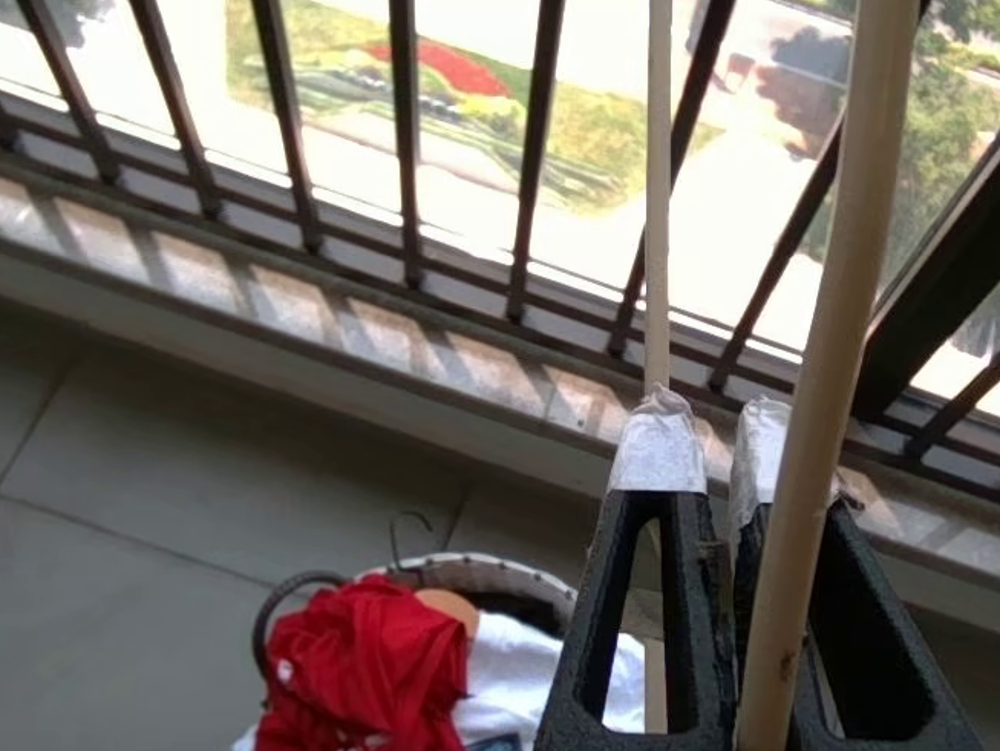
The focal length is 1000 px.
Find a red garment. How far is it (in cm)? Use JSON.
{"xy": [363, 653], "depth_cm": 89.2}
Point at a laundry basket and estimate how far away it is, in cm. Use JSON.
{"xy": [493, 581], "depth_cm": 105.6}
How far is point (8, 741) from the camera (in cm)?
120.9
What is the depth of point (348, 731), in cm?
88.4
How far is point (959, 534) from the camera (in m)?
1.20
